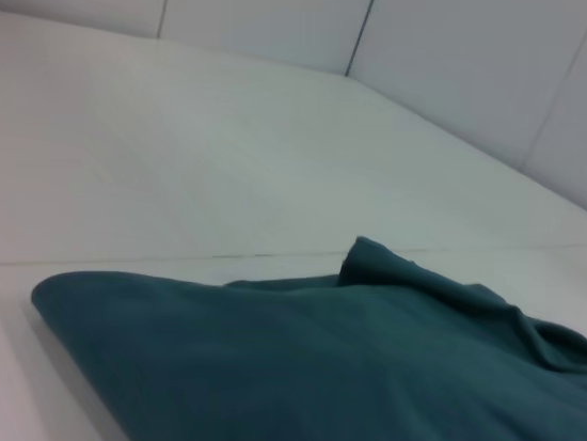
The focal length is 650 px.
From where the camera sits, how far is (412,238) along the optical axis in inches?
22.18

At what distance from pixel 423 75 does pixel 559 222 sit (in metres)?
0.399

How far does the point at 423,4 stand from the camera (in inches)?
41.96

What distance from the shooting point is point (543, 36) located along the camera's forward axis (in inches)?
36.28

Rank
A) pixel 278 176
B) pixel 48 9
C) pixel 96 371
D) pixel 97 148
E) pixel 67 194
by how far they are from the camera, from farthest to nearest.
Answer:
pixel 48 9 → pixel 278 176 → pixel 97 148 → pixel 67 194 → pixel 96 371

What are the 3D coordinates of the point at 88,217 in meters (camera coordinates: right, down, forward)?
(-0.130, -0.002, 0.413)

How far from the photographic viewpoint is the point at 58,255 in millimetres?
362

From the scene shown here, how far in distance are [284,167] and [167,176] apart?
14.8 centimetres

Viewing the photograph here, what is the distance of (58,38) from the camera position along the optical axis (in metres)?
0.775

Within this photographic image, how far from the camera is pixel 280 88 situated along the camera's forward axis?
934 mm

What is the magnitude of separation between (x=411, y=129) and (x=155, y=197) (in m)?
0.584

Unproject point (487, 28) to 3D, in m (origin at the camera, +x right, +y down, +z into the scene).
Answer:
(0.286, -0.284, 0.985)

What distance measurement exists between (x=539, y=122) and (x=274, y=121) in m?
0.403

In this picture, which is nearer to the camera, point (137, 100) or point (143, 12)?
point (137, 100)

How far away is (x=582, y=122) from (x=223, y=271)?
666mm

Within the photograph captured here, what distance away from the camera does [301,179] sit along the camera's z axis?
1.999 ft

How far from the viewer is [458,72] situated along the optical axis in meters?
1.026

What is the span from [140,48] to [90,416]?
27.18 inches

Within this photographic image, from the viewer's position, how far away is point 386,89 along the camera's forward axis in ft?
3.720

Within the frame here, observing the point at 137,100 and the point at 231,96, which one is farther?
the point at 231,96

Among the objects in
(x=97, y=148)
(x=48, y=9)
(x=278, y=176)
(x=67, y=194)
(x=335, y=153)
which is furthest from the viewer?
(x=48, y=9)

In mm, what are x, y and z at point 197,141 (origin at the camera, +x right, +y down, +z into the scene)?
(-90, -74, 611)

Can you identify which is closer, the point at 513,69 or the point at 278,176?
the point at 278,176
